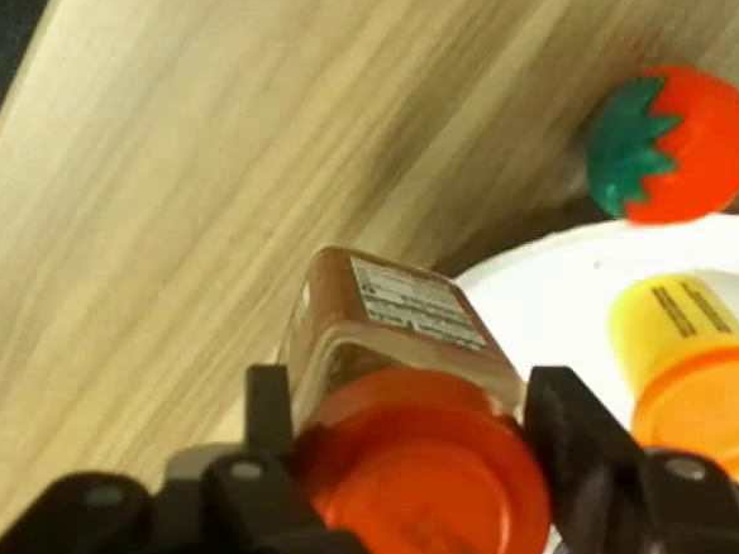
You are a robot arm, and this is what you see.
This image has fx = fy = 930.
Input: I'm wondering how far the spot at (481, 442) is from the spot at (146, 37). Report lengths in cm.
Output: About 17.4 cm.
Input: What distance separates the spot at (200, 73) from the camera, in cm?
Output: About 27.8 cm.
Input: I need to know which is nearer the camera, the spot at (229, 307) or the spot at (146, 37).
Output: The spot at (146, 37).
